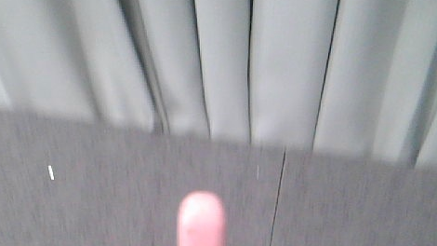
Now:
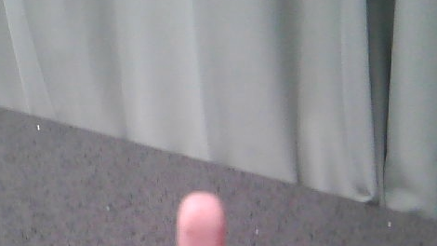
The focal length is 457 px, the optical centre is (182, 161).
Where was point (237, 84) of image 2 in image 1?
[17, 29]
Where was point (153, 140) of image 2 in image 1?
out of view
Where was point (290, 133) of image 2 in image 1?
[78, 72]
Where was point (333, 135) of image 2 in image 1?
[113, 69]
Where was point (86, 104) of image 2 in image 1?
out of view
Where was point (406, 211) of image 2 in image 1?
[184, 128]
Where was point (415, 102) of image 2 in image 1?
[163, 32]
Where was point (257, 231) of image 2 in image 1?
[53, 166]
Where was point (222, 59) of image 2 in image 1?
out of view
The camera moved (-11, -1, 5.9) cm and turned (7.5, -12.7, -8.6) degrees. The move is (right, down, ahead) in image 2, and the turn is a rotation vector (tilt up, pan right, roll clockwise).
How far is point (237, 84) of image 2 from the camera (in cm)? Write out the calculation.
Match in image 1: (17, 29)
Lens distortion: small
Without the rotation = (17, 29) rotated by (-7.5, 12.7, 8.6) degrees = (143, 82)
Parallax in x = 143 - 237 = -94 px
Pixels from centre = 143 - 182 = -39 px
Depth = (focal length * move right - pixels from centre * move ahead) / parallax = (457 * (-11) - (-39) * 5.9) / (-94) = (-5027 - (-230.1)) / (-94) = -4796.9 / (-94) = 51.0 cm
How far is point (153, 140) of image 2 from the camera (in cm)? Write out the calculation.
Match in image 1: out of view, so can't triangulate
Depth ~ 62.6 cm
